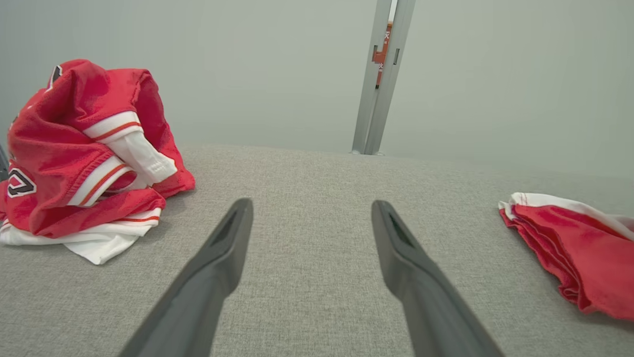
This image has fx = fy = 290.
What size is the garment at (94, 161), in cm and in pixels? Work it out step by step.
Physical size ≈ 17.2 cm
Opposite edges: (75, 252), (115, 70)
Size in pixels = √((115 - 75)² + (252 - 70)²) = 186 px
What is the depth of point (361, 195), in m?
0.343
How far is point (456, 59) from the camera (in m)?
0.666
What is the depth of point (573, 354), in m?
0.196
